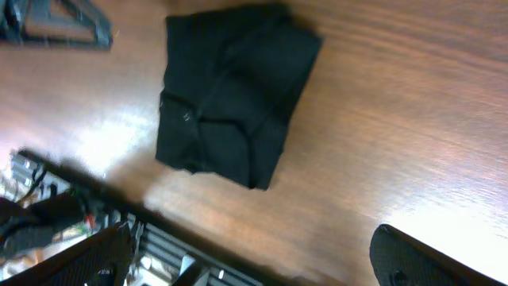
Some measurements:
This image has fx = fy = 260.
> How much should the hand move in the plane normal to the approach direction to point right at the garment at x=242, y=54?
left: 11 millimetres and up: 43 millimetres
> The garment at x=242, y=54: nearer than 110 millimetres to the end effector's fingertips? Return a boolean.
false
